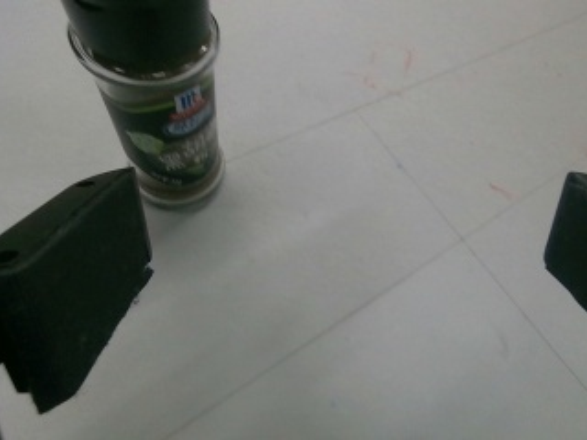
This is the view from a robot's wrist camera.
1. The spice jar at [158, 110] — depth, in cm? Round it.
13 centimetres, roughly.
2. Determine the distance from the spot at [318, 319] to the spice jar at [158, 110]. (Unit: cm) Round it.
~10 centimetres
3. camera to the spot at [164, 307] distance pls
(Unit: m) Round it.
Around 0.16 metres.
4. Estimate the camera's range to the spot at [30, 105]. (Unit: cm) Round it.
I'd say 20 centimetres.
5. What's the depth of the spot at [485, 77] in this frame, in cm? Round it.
That's 25 centimetres.
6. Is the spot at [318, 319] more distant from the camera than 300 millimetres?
no
